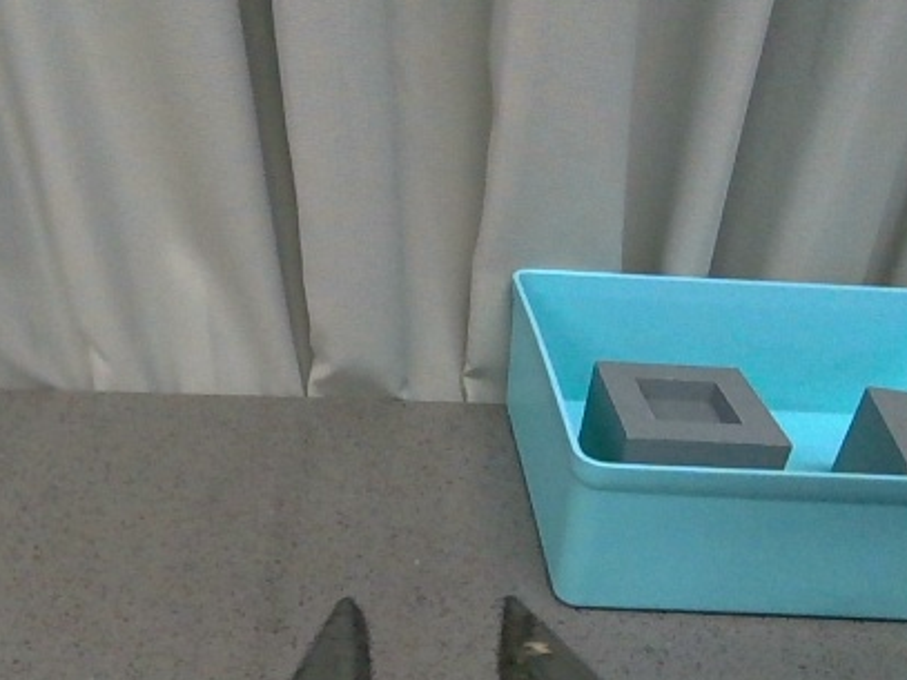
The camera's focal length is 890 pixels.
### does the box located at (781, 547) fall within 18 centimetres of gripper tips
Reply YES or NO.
NO

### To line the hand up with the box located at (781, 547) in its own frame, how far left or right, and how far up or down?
right 22.0 centimetres and down 19.7 centimetres

